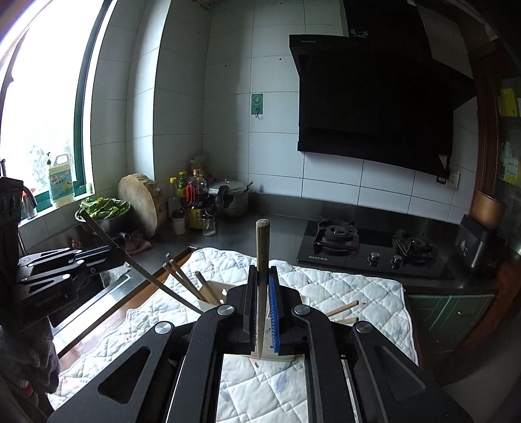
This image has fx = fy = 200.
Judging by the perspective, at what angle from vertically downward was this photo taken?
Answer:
70°
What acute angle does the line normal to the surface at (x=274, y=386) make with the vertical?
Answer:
0°
